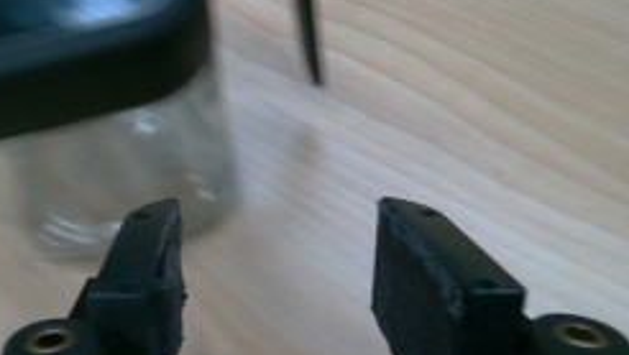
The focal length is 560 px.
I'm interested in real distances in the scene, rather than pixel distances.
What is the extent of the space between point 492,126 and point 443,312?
0.13m

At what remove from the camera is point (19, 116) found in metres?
0.10

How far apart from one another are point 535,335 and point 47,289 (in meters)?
0.14

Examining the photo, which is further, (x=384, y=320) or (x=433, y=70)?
(x=433, y=70)

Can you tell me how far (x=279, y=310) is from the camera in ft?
0.53

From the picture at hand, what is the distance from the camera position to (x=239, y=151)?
0.19 m

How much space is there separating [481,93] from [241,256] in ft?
0.34

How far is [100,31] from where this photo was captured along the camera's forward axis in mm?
91

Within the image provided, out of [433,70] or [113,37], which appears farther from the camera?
[433,70]

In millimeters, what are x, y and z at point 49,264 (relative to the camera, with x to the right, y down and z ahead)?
(-84, 28, 166)

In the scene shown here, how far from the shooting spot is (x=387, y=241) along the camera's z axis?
0.10 metres

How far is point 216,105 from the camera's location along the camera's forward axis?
0.652 feet

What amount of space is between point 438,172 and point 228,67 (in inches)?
3.33

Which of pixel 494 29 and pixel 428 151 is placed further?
pixel 494 29

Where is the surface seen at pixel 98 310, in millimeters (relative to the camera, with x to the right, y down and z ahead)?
(-27, 17, 66)

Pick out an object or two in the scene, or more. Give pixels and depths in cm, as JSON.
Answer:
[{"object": "jar", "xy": [75, 62], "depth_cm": 9.1}]

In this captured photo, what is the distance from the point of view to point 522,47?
0.713 ft

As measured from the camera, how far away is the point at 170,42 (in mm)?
96
